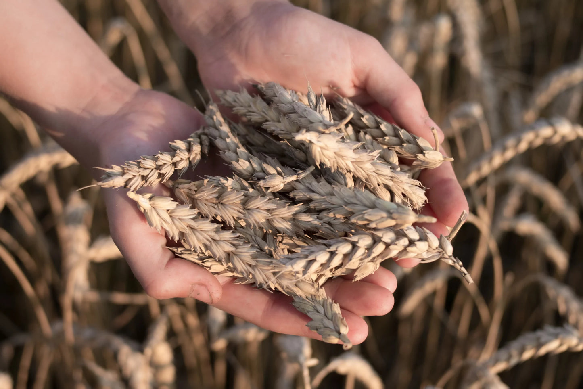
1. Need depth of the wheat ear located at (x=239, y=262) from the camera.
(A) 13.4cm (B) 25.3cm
B
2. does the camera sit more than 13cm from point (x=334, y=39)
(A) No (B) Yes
B
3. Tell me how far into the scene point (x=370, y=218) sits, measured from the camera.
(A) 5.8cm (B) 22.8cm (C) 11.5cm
B
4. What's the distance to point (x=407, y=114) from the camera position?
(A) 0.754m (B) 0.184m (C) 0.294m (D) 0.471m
C
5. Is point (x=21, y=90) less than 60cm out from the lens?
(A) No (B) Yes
B
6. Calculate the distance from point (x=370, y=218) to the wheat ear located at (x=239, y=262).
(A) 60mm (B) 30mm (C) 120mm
A
